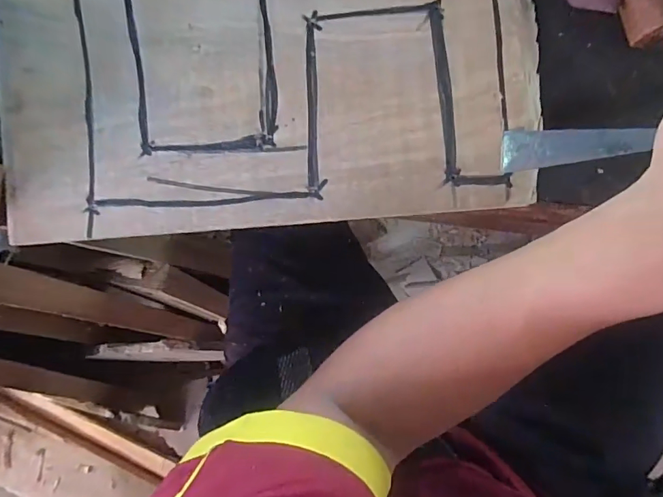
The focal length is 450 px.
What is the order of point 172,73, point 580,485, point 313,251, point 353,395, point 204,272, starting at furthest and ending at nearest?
1. point 204,272
2. point 313,251
3. point 580,485
4. point 172,73
5. point 353,395

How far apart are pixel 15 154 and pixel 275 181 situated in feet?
0.556

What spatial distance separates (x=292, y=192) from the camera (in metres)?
0.274

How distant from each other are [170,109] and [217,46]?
1.90 inches

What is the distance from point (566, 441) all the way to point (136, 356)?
68.1 centimetres

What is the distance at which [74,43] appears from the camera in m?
0.299

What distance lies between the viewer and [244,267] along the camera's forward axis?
48.2cm

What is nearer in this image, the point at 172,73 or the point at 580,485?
the point at 172,73

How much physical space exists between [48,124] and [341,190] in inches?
7.43

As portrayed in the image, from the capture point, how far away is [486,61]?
9.96 inches

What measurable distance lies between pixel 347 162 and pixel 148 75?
0.138 m

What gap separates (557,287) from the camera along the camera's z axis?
0.623 feet

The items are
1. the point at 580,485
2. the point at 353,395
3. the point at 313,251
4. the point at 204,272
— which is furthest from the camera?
the point at 204,272

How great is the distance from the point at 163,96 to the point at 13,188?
0.113 meters

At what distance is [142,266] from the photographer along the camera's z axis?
553 millimetres

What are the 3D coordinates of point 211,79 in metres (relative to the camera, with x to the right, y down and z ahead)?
(-0.073, -0.104, 0.285)

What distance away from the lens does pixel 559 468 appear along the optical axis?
0.382 metres

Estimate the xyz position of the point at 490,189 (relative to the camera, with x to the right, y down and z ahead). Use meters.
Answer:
(0.094, -0.035, 0.254)

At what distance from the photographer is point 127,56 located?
0.293m

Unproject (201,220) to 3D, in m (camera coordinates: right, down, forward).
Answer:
(-0.077, -0.017, 0.281)

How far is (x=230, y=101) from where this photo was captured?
0.284m

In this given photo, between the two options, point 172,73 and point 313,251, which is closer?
point 172,73

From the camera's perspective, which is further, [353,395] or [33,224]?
[33,224]
